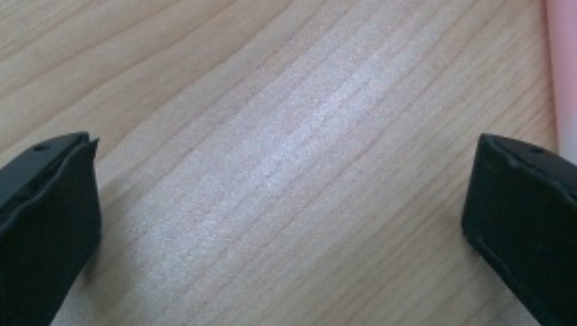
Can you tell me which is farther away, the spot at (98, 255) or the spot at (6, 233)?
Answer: The spot at (98, 255)
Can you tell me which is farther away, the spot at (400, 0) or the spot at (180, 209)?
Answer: The spot at (400, 0)
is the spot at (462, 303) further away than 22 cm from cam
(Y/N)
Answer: N
